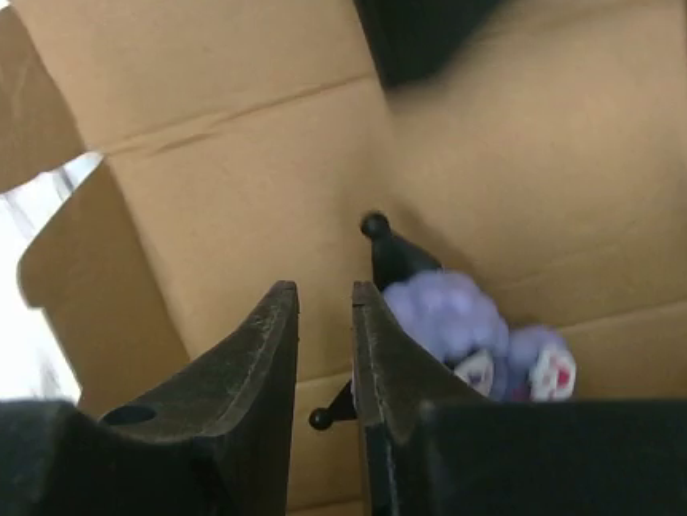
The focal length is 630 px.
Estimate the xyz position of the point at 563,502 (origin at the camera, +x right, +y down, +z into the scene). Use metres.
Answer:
(0.011, 0.012, 0.032)

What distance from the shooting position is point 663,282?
7.38 inches

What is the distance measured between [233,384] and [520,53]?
0.436 feet

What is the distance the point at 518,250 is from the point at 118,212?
0.126 meters

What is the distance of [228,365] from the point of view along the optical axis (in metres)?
0.097

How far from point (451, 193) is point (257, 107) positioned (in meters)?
0.065

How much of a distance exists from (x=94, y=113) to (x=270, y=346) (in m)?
0.118

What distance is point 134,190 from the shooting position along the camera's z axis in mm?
200

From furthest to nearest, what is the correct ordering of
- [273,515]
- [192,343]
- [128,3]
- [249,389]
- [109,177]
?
[192,343] → [109,177] → [128,3] → [273,515] → [249,389]

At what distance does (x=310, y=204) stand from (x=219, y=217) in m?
0.030

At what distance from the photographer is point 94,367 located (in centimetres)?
18.7

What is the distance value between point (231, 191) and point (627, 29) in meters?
0.126

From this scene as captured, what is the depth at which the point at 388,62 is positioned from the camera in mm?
127

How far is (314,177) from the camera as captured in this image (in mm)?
195

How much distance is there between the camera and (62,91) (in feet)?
0.606

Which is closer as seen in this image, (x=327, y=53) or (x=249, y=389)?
(x=249, y=389)

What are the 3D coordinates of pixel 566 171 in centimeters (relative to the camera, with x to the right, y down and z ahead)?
(6.6, -2.6, 18.3)

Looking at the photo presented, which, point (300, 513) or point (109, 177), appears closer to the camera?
point (109, 177)

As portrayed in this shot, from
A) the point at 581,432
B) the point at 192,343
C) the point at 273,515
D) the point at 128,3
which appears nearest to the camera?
the point at 581,432

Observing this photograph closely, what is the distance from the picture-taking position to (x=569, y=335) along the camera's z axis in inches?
7.72

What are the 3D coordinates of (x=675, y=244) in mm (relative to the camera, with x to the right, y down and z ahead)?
(98, -4, 184)

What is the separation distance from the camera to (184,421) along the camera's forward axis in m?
0.073
